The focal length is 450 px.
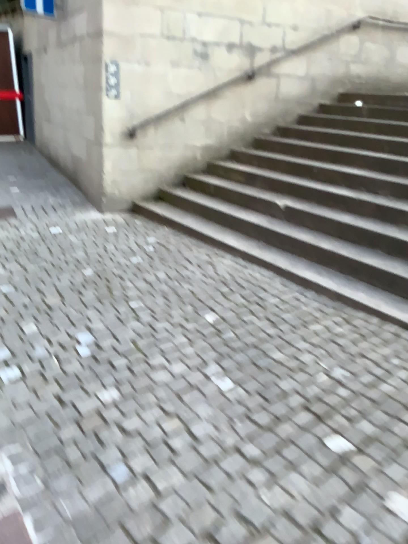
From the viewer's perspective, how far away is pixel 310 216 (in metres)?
4.18

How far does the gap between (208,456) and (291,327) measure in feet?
3.97

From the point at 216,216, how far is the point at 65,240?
152 centimetres

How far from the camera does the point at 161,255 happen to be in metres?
4.08

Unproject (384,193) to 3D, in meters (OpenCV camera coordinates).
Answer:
(1.68, -0.67, 4.16)

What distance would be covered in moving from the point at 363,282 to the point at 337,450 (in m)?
1.72

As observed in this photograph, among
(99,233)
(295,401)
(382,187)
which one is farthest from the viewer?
(99,233)

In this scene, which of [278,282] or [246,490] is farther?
[278,282]

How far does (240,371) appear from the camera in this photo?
2.34 m

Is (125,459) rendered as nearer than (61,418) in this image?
Yes

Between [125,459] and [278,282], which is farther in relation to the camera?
[278,282]

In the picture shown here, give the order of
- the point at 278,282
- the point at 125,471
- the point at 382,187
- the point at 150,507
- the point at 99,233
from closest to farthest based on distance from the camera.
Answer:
1. the point at 150,507
2. the point at 125,471
3. the point at 278,282
4. the point at 382,187
5. the point at 99,233

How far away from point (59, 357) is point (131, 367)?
417 mm

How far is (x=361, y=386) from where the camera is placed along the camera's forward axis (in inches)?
88.7

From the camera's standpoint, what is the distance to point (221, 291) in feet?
10.9

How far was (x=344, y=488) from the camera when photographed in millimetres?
1666

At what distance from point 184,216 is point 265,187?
0.99m

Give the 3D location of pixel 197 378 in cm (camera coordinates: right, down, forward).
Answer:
(-3, 57, 228)

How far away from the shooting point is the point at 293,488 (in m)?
1.66

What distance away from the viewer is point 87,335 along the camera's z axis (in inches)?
104

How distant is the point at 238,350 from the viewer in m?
2.54

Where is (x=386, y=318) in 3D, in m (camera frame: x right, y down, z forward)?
(1.21, 0.35, 2.94)

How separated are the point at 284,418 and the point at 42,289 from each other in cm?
207
